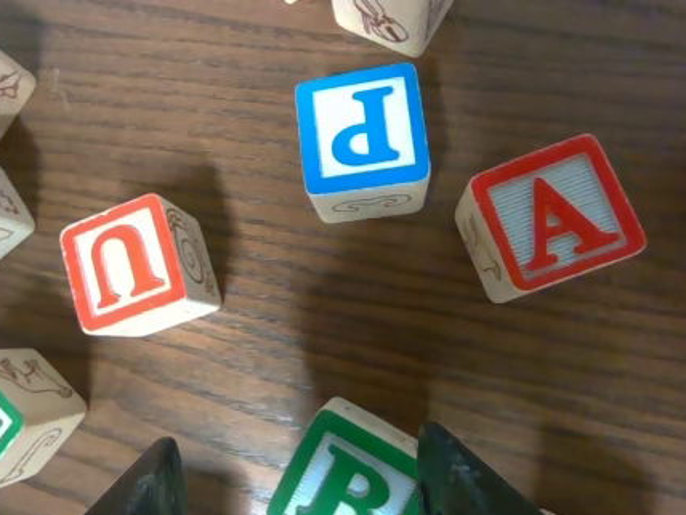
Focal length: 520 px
[request] With scissors working up from the picture's bottom, which of the cube at x=366, y=166 or the green block at x=345, y=499 do they reach first?
[reply] the green block
[request] If y grows downward from the top of the photo, does the green block at x=345, y=499 have a smaller y than the cube at x=366, y=166?
[reply] no
